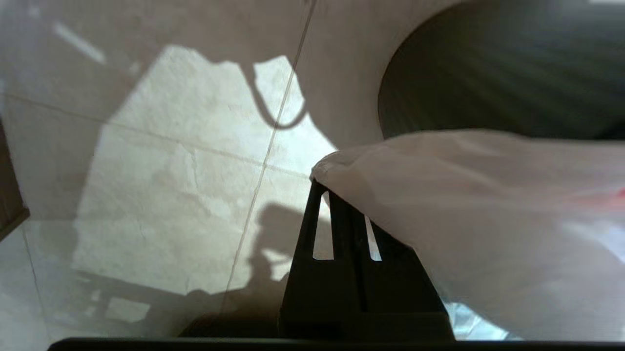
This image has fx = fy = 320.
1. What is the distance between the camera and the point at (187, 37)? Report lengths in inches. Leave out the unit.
12.4
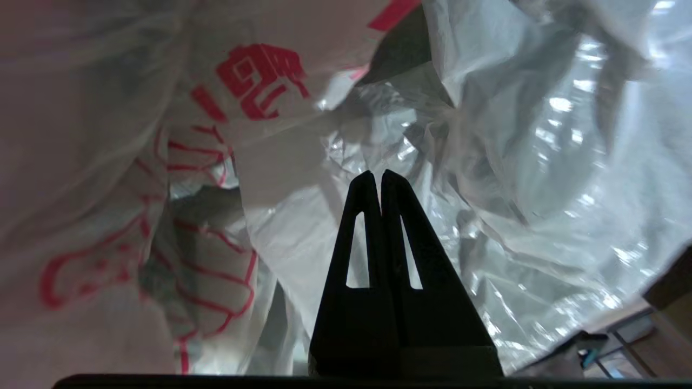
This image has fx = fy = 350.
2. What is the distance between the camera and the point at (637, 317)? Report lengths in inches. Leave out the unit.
49.0
